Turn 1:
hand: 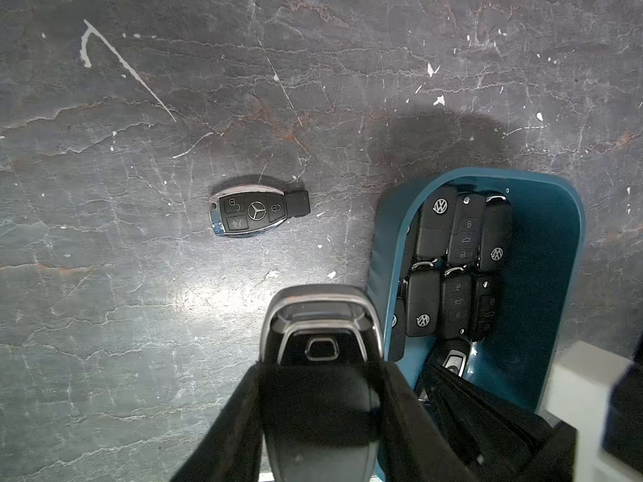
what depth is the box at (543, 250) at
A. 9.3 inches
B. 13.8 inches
A. 9.3 inches
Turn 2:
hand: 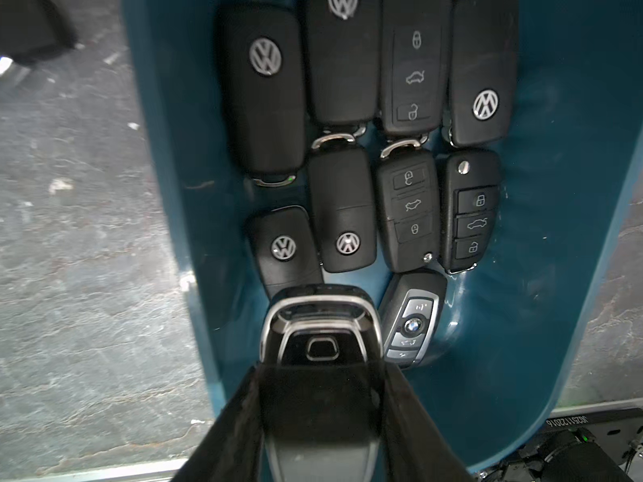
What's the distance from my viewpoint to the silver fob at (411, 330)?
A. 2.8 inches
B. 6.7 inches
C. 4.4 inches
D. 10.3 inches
B. 6.7 inches
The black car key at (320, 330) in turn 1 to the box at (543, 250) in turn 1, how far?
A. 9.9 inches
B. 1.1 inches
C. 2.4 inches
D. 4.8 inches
A. 9.9 inches
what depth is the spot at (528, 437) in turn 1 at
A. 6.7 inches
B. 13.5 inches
A. 6.7 inches
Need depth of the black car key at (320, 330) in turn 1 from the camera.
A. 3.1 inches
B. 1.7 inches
A. 3.1 inches
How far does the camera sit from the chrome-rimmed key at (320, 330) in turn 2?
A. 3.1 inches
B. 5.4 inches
A. 3.1 inches
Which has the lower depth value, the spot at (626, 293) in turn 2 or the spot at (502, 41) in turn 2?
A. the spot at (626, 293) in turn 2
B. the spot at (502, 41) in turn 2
B. the spot at (502, 41) in turn 2
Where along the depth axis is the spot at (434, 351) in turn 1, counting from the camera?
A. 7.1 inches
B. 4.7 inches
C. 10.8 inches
C. 10.8 inches
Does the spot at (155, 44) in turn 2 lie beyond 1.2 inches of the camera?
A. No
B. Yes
B. Yes
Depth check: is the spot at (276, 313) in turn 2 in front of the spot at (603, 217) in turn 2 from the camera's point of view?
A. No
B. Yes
B. Yes
